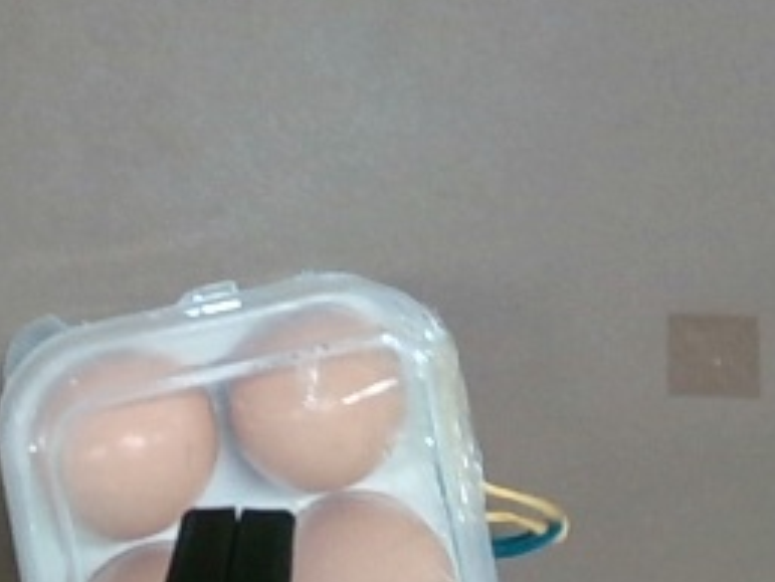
(1) Teleop here, how wide is the brown egg at x=318, y=423 so I can set the jaws?
A) 39 millimeters
B) 26 millimeters
C) 18 millimeters
D) 12 millimeters
Solution: A) 39 millimeters
(2) How far off is the brown egg at x=318, y=423 from whoever took this picture?
A) 254 millimeters
B) 123 millimeters
C) 60 millimeters
D) 29 millimeters
Solution: A) 254 millimeters
